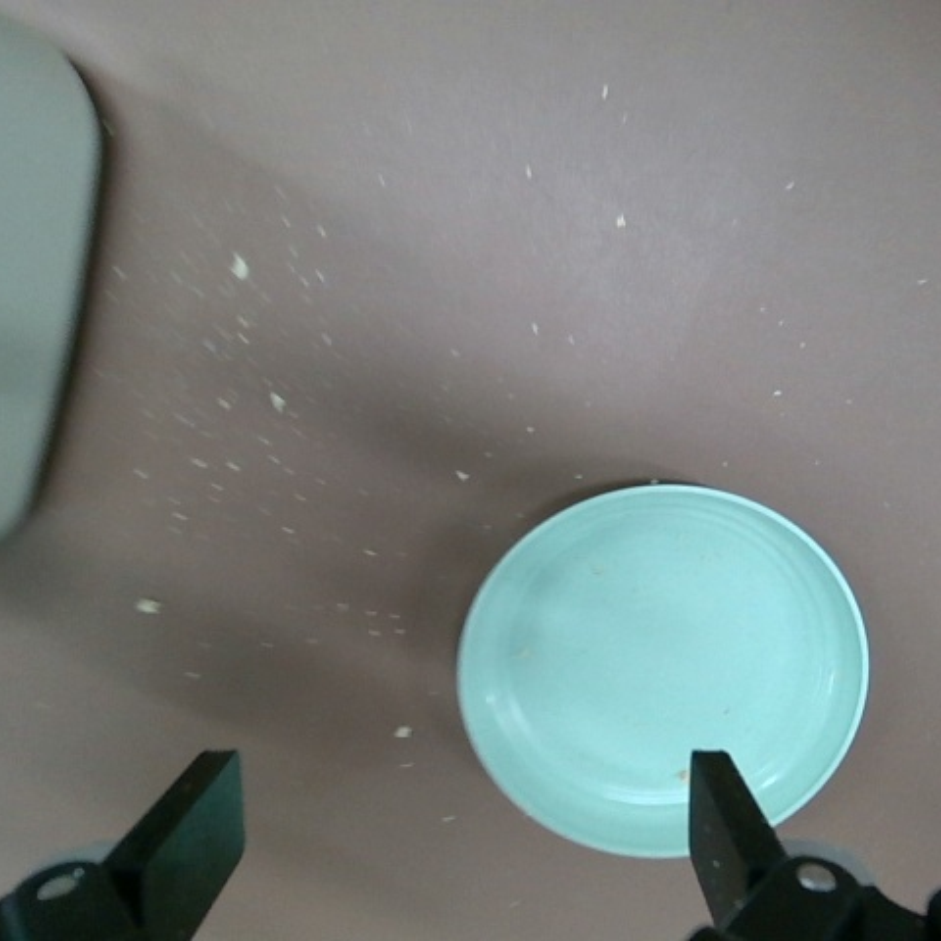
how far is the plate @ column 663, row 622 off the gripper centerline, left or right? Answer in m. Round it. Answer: Around 0.08 m to the right.
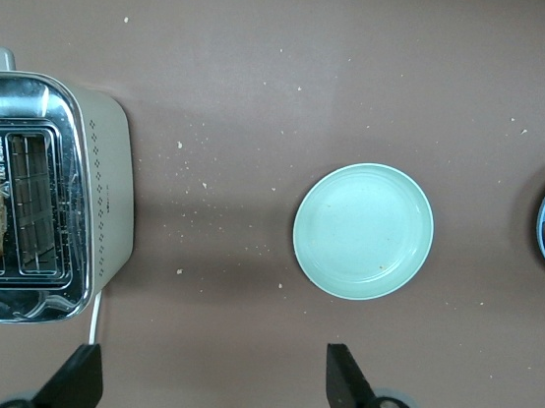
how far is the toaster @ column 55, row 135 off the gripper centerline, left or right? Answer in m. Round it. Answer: Around 0.16 m to the left.
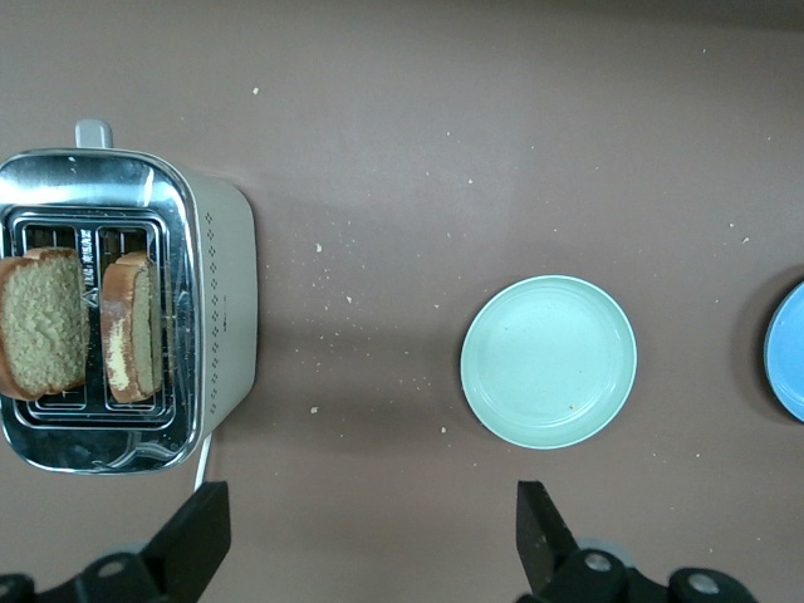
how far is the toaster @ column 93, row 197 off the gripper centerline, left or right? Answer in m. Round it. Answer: Around 0.21 m to the left.
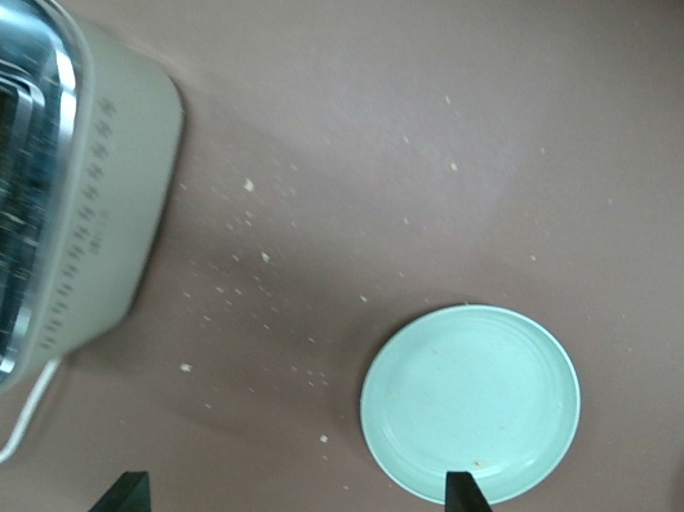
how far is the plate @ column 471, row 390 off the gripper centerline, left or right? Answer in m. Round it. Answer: Around 0.14 m to the right.
